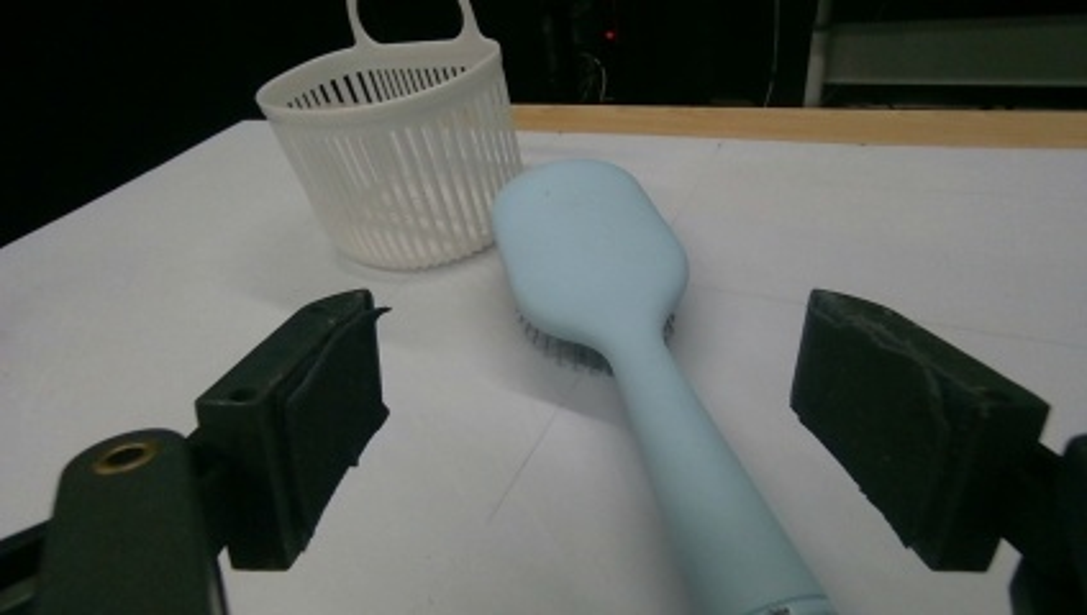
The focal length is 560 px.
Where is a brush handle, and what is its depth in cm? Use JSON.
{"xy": [749, 577], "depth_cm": 12.6}
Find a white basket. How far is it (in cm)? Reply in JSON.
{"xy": [385, 114], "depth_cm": 24.0}
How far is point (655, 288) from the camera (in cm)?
20.6
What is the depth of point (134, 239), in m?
0.402
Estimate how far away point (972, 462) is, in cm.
6.7
